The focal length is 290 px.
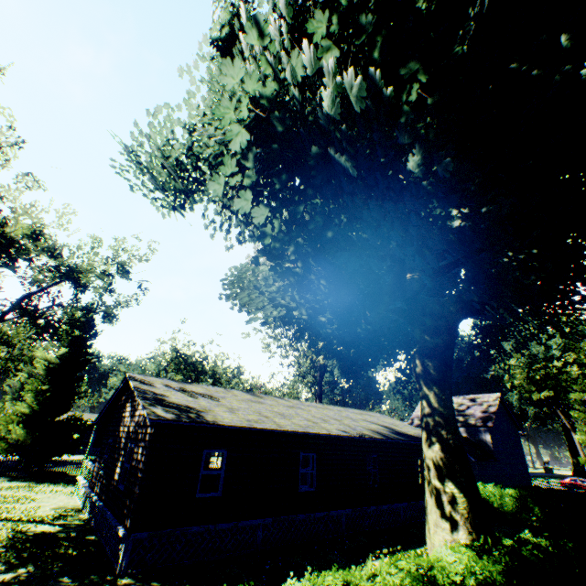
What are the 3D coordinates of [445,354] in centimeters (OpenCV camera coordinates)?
(655, 265, 1259)

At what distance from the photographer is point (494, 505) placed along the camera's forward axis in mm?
21438

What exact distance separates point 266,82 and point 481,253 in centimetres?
827

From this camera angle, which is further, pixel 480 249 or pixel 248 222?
pixel 248 222

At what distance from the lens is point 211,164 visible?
39.2ft

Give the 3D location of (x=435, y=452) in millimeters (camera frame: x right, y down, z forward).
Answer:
(5402, 6062, 11117)

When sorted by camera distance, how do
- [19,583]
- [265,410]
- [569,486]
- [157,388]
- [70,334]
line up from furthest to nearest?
[569,486]
[70,334]
[265,410]
[157,388]
[19,583]

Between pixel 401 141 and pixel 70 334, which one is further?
pixel 70 334

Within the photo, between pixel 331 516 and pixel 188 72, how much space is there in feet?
64.8

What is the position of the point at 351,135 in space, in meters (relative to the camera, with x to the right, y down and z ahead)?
(0.91, -2.46, 4.60)

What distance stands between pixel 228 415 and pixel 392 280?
8.82 meters

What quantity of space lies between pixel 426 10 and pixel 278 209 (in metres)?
8.86

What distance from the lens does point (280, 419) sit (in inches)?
560

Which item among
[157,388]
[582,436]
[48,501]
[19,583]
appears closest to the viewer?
[19,583]

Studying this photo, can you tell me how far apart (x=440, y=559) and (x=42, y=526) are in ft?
53.9

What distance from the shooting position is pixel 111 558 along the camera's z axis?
10.2 metres

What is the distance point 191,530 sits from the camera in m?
10.5

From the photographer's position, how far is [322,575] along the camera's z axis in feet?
18.2

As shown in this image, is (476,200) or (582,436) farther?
(582,436)

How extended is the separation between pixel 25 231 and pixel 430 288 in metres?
25.2

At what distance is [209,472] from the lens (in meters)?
11.5

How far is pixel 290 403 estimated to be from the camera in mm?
19375

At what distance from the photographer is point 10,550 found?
1044 centimetres
